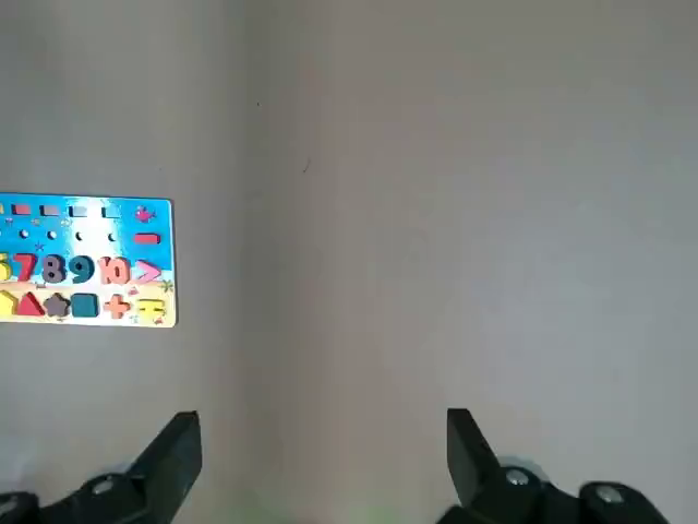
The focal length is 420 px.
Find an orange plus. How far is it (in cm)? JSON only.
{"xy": [117, 306], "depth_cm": 58.5}
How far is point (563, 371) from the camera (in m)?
0.593
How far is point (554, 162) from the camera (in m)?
0.542
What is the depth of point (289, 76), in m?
0.532
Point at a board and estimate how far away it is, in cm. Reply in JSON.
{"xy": [88, 261], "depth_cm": 57.5}
